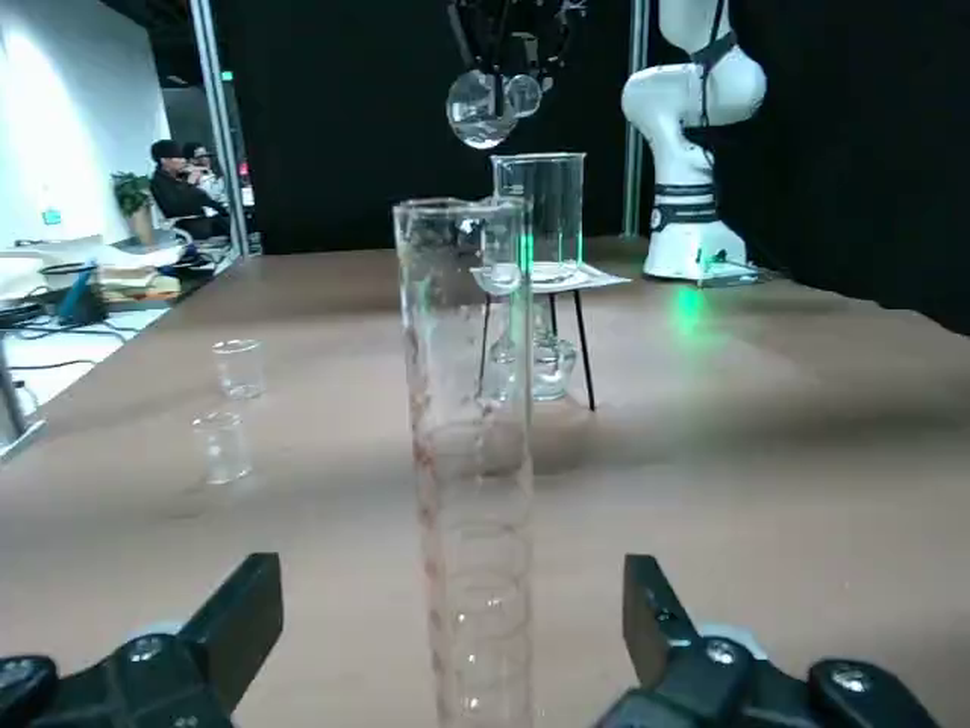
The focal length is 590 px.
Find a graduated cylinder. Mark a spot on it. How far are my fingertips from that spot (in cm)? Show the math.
Where the fingertips would meet: pixel (456, 563), depth ≈ 15.6 cm
Graduated cylinder: pixel (467, 455), depth ≈ 13.6 cm
Ahead = object depth − fingertip depth = 13.6 − 15.6 = -2.0 cm
Right of the fingertips ≈ 0.4 cm
Down from the fingertips ≈ -3.1 cm
Total distance = √(ahead² + right² + down²) = √((-2.0)² + 0.4² + (-3.1)²) = 3.7 cm
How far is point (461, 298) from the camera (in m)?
0.124
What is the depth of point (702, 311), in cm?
94.1
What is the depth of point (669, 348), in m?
0.775
